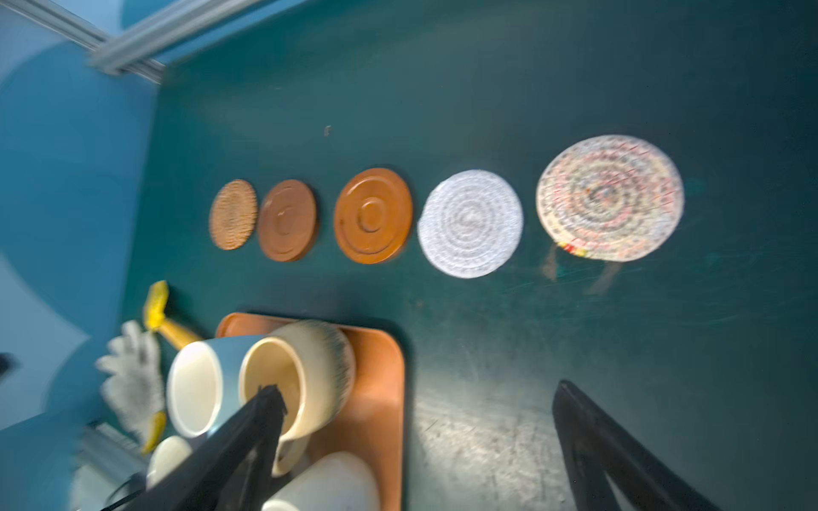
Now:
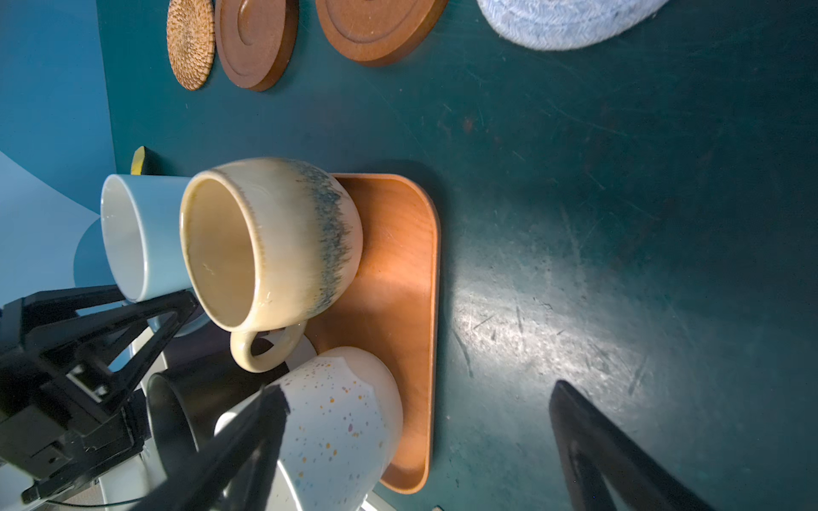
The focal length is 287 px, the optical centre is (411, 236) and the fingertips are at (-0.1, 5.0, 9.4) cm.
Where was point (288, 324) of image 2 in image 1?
[309, 433]
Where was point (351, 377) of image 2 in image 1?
[346, 473]
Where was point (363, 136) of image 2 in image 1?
[358, 302]
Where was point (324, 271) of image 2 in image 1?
[335, 395]
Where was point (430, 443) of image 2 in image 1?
out of view
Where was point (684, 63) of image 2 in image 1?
[508, 292]
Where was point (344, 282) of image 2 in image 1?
[344, 401]
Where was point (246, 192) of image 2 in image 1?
[298, 351]
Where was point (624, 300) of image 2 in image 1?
[501, 405]
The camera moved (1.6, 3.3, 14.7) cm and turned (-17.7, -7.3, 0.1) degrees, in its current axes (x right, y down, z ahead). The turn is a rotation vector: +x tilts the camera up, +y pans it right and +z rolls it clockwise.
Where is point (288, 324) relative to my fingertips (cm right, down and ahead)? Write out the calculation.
Match in image 1: (309, 433)
Lens distortion: small
Corrected for the turn = (309, 433) rotated by (17.7, 7.3, -0.1) degrees = (360, 319)
Shift in x = 360 - 288 = 72 px
Pixels from centre = 360 - 411 = -51 px
Depth = (focal length * move right - pixels from centre * move ahead) / shift = (287 * 1.6 - (-51) * 14.7) / 72 = (459.2 - (-749.7)) / 72 = 1208.9 / 72 = 16.8 cm
Right of the camera: about -7.2 cm
Down from the camera: about 4.9 cm
From the fingertips = (right, down, depth) - fingertips = (-7.2, 4.9, 16.8) - (-0.1, 5.0, 9.4) = (-7.1, -0.1, 7.4) cm
Between the fingers? no
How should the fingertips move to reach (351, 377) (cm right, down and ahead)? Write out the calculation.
Match in image 1: (346, 473)
Lens distortion: small
Corrected for the turn = (346, 473) rotated by (17.7, 7.3, -0.1) degrees = (392, 348)
Shift in x = 392 - 351 = 41 px
Pixels from centre = 392 - 411 = -19 px
Depth = (focal length * move right - pixels from centre * move ahead) / shift = (287 * 1.6 - (-19) * 14.7) / 41 = (459.2 - (-279.3)) / 41 = 738.5 / 41 = 18.0 cm
Right of the camera: about -3.8 cm
Down from the camera: about 8.3 cm
From the fingertips = (right, down, depth) - fingertips = (-3.8, 8.3, 18.0) - (-0.1, 5.0, 9.4) = (-3.7, 3.3, 8.6) cm
Between the fingers? no
